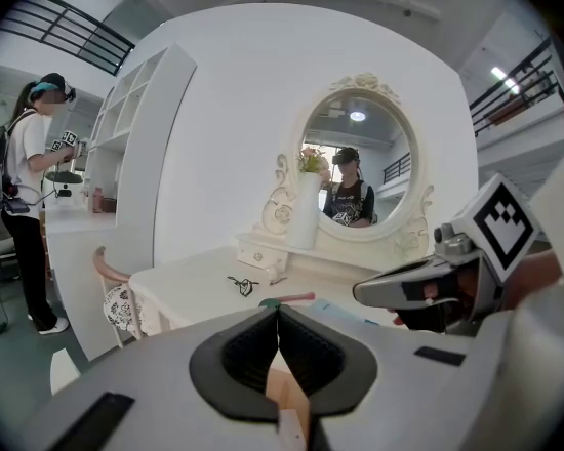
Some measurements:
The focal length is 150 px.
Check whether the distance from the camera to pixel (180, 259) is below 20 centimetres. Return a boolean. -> False
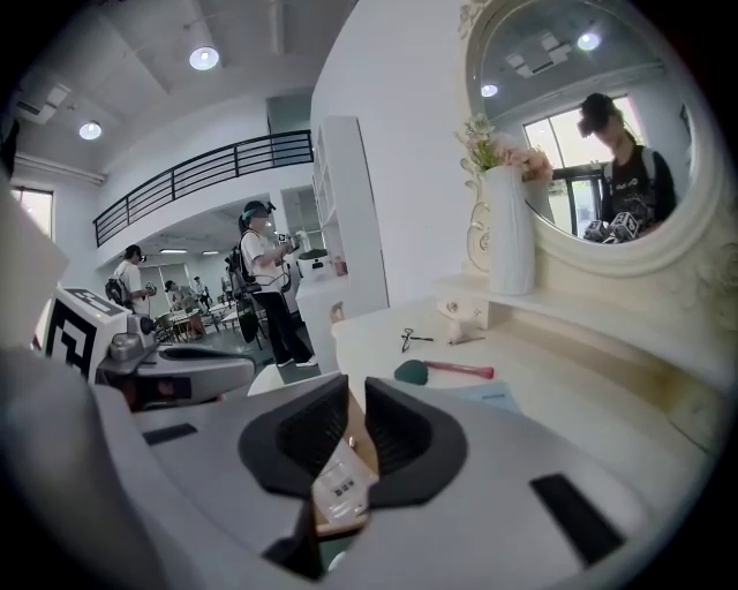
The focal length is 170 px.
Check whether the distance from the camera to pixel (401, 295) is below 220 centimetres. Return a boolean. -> True
